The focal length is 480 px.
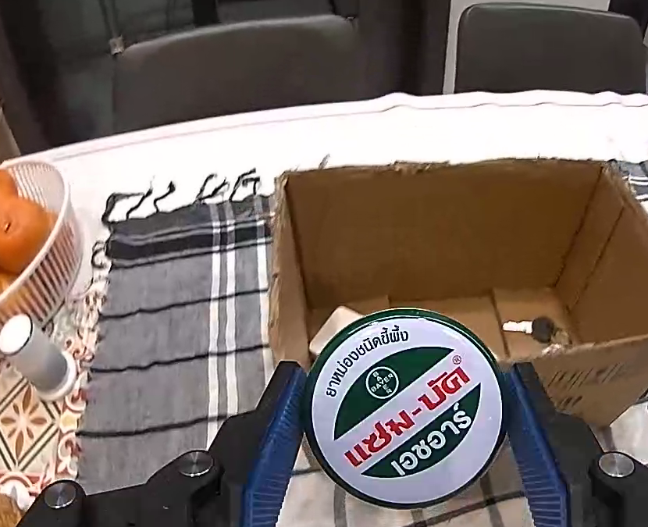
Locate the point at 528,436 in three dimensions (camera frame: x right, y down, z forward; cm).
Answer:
(4.1, 3.6, 8.8)

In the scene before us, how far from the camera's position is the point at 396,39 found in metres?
1.61

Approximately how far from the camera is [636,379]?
0.769 feet

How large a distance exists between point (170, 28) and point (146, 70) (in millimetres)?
955

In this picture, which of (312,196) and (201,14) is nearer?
(312,196)

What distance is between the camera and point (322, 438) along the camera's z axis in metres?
0.10

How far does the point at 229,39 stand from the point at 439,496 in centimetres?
65.5

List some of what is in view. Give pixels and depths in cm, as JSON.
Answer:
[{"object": "round green-and-white balm tin", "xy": [404, 406], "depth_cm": 10.3}, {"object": "open cardboard box", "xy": [598, 222], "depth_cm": 31.3}]

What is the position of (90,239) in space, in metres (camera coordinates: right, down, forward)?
(-0.270, -0.026, 0.505)

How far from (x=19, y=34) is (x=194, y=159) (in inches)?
53.05

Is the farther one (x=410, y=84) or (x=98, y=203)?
(x=410, y=84)

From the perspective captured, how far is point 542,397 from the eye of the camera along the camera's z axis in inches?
3.67

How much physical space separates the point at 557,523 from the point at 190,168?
1.882 feet

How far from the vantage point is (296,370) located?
0.11 metres

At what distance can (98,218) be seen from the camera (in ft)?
1.73

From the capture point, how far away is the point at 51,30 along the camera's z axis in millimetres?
1322

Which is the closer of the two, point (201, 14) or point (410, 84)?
point (201, 14)

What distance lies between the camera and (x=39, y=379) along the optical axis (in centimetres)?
35.4
